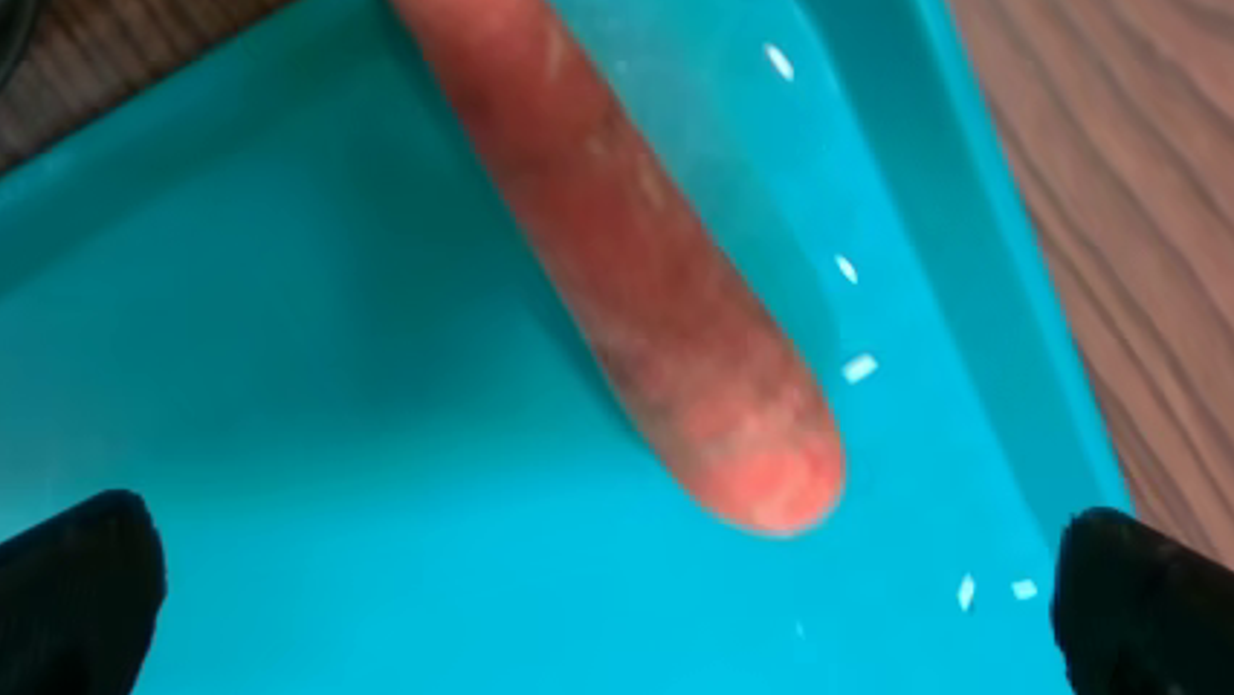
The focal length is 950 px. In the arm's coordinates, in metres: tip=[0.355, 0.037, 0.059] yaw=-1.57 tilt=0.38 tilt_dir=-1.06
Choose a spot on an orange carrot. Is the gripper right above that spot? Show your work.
Orange carrot: at (702, 360)
Where the gripper would land: (473, 315)
Offset right in the image ≈ 0.028 m
Offset up in the image ≈ 0.000 m
Image right, in the arm's axes = (cos(yaw), sin(yaw)) = (cos(-1.57), sin(-1.57)) = (0.001, -1.000)
Image up, in the arm's axes = (-sin(yaw), cos(yaw)) = (1.000, 0.001)
Move = offset right × image right + offset up × image up = 0.028 × (0.001, -1.000) + 0.000 × (1.000, 0.001) = (0.000, -0.028) m
Target = tip + move = (0.355, 0.037) + (0.000, -0.028) = (0.355, 0.009) m
Distance to move = √(0.000² + (-0.028)²) = 0.028 m
Lined up (within 0.02 m)? 0.028 ≥ 0.02, so no
